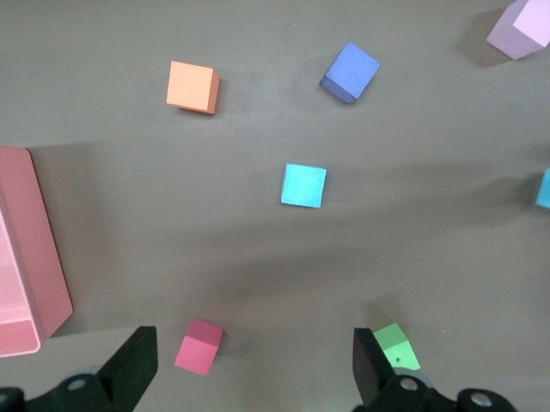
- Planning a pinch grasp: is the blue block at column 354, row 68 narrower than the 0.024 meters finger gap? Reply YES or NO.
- NO.
